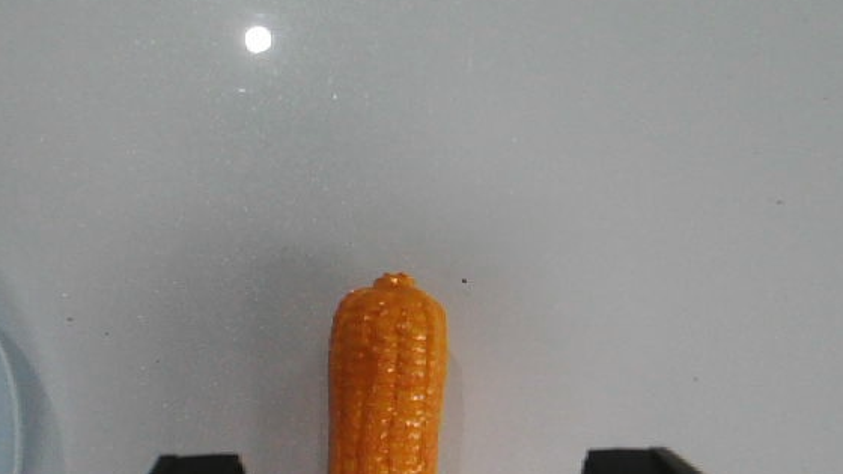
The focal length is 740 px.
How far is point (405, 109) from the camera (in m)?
0.319
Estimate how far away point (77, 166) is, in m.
0.316
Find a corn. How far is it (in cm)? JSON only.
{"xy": [387, 349], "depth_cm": 25.8}
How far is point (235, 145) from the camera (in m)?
0.317
